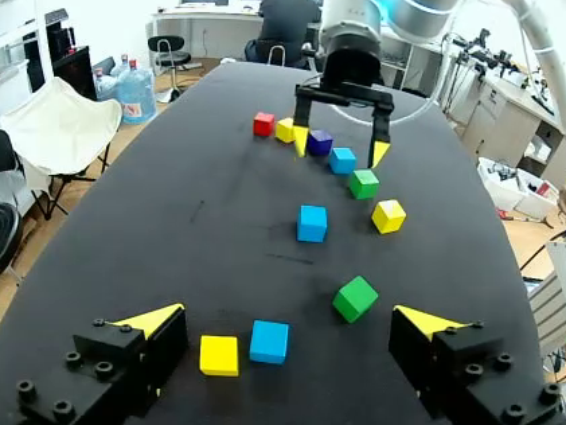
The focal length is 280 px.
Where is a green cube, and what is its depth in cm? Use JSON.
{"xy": [356, 295], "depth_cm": 26.0}
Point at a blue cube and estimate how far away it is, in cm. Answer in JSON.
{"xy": [269, 338], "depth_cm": 22.1}
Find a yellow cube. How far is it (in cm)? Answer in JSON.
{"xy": [389, 214], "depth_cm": 34.3}
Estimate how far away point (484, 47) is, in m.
1.559
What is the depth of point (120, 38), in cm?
192.7
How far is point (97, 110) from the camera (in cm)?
111.9
